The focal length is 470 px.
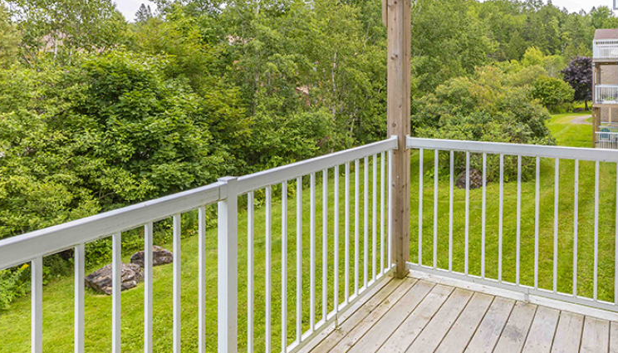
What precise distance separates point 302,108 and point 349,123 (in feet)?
5.35

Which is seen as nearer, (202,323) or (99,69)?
(202,323)

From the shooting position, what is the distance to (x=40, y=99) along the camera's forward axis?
898cm

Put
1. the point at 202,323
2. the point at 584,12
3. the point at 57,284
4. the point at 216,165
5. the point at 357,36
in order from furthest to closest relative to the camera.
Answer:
the point at 584,12
the point at 357,36
the point at 216,165
the point at 57,284
the point at 202,323

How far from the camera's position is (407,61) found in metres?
3.29

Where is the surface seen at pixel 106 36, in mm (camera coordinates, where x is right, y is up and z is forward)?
(-4130, 2908, 10153)

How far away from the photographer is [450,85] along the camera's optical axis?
1296cm

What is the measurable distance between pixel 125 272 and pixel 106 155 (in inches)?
147

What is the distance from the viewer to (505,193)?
1006cm

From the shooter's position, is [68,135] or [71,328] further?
[68,135]

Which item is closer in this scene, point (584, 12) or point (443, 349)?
point (443, 349)

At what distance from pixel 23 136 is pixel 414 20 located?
10.8 metres

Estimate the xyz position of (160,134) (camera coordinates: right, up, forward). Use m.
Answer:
(-2.93, 0.88, 9.89)

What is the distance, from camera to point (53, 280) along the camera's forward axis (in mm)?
8236

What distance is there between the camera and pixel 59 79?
921cm

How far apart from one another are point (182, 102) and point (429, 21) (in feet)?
27.2

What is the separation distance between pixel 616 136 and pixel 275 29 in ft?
38.4

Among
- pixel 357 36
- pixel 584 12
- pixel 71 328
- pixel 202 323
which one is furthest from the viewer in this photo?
pixel 584 12

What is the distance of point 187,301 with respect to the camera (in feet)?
19.0

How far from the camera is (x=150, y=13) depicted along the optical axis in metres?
11.1

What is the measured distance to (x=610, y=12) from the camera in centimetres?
1928

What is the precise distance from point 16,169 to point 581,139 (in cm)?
1542

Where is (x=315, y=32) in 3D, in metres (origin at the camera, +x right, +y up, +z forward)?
(0.18, 3.73, 12.08)
